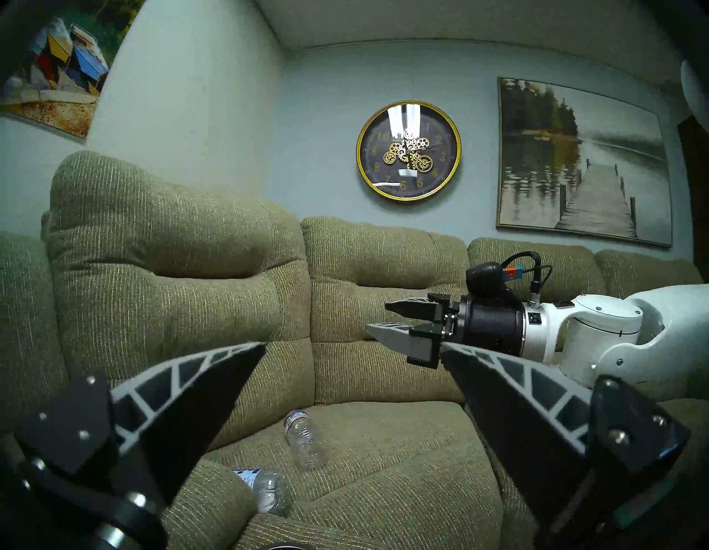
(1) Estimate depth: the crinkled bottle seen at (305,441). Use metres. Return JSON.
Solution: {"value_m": 0.564}
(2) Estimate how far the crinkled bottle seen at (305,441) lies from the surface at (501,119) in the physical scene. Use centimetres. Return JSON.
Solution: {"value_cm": 179.6}
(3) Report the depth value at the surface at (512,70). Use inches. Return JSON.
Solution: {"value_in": 55.4}
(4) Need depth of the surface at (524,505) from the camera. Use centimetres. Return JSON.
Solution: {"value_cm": 44.1}
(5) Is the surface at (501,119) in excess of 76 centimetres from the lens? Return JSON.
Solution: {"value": true}
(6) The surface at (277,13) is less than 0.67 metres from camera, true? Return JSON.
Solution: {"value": false}
